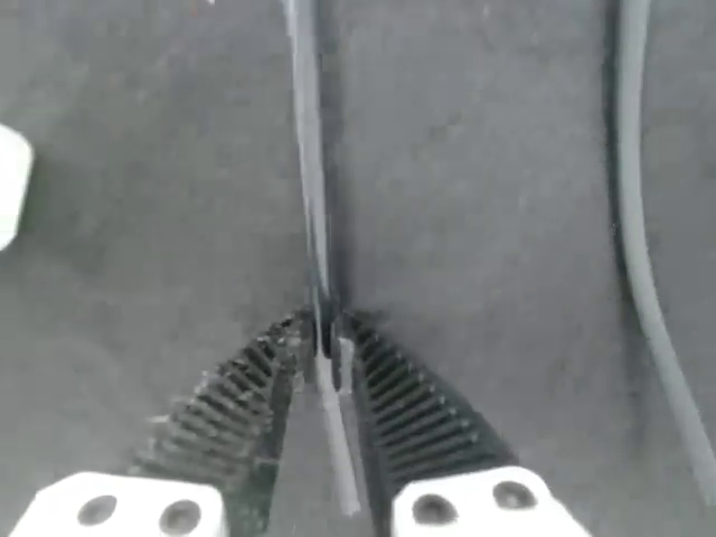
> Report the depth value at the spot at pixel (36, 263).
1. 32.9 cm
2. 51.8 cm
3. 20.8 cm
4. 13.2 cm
4
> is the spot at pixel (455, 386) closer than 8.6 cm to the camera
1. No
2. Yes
1
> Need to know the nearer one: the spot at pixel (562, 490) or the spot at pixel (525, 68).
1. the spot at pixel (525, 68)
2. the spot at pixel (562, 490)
1
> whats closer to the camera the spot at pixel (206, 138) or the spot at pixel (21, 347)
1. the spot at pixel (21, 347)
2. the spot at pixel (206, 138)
2
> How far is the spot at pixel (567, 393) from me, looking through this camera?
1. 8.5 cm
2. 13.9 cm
2
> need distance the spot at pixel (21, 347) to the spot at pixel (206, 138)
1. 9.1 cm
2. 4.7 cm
1
